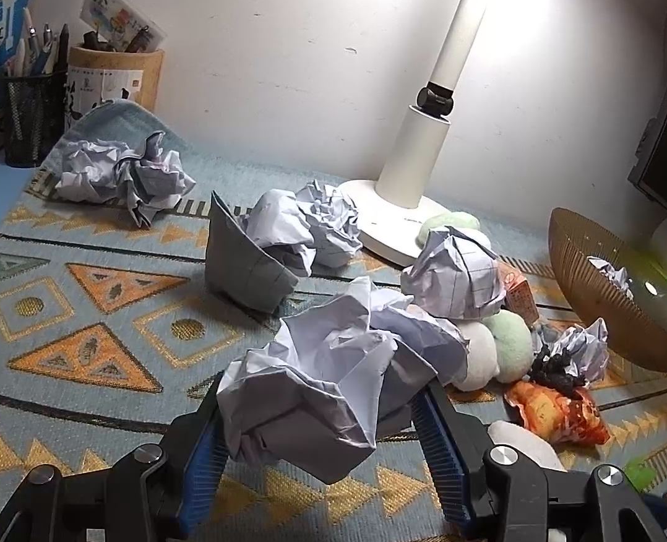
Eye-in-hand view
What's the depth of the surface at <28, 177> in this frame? 10.5in
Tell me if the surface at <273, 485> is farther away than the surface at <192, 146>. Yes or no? no
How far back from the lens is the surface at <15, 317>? 6.2in
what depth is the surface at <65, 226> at 9.1in
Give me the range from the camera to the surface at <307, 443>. 3.4in
